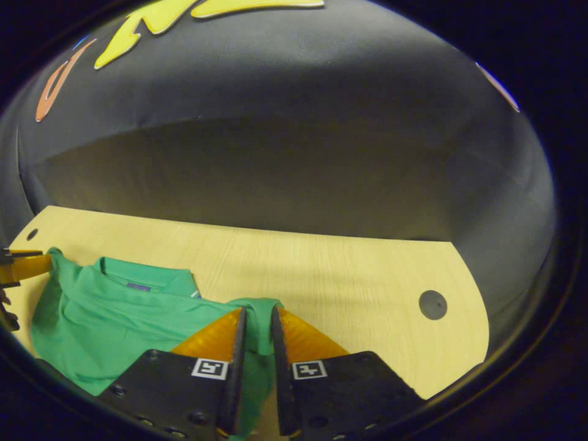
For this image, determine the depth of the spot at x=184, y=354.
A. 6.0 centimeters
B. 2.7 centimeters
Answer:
A.
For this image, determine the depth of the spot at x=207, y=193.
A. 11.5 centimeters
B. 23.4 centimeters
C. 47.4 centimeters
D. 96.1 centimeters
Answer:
B.
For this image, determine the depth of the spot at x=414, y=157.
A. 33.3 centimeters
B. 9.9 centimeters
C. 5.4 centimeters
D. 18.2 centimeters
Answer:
D.
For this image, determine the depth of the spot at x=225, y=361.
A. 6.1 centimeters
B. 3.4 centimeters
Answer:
A.
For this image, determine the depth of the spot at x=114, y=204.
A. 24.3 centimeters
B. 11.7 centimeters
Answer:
A.
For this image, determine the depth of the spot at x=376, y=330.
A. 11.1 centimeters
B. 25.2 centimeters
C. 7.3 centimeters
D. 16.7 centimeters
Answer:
D.
